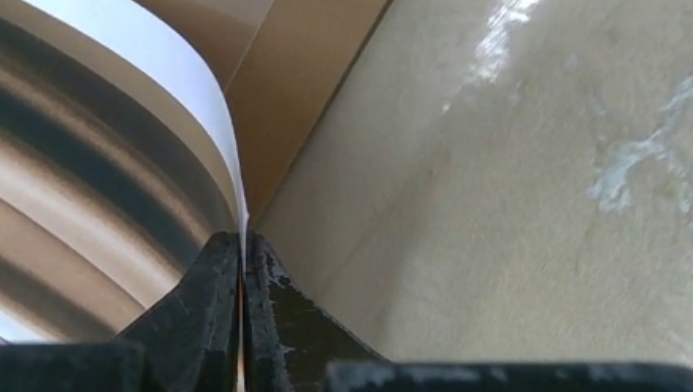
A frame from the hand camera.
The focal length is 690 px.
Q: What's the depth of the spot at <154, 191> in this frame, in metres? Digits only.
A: 0.199
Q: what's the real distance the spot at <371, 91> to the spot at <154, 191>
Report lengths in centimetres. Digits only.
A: 7.1
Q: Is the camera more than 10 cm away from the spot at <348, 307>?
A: yes
